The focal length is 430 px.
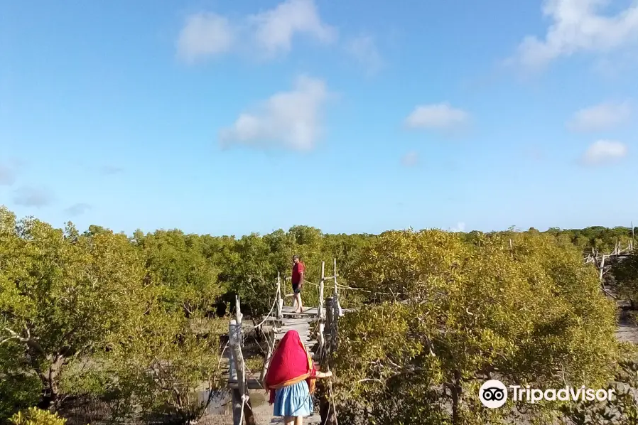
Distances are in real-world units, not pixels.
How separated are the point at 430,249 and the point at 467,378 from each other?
2.62 meters

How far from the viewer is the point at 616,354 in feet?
26.9

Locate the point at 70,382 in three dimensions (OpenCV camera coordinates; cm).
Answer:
(-782, 537, 1358)

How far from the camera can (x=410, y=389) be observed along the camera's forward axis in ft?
26.4

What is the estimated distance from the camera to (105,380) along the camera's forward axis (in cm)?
1353

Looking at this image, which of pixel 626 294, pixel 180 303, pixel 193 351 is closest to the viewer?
pixel 193 351

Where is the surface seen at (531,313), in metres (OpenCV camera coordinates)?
(4.14, 1.98, 8.40)

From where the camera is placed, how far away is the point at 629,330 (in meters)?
24.7

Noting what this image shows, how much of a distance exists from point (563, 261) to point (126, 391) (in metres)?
15.1

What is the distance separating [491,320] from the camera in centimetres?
783

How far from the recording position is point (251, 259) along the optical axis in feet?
86.6

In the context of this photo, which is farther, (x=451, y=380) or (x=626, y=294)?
(x=626, y=294)

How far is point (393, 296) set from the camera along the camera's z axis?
9562 millimetres

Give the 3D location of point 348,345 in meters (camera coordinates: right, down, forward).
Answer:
(0.54, 2.46, 7.97)

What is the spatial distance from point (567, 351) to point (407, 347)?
2.66m

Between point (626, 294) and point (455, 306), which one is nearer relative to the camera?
point (455, 306)

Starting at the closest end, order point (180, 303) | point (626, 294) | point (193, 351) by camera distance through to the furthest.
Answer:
point (193, 351) < point (180, 303) < point (626, 294)

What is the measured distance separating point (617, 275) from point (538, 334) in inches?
943

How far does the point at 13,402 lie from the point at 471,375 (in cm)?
1180

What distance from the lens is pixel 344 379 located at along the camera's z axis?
7.65 meters

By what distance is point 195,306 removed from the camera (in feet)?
80.4

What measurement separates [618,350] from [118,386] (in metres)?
13.5

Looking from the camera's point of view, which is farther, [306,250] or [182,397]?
[306,250]
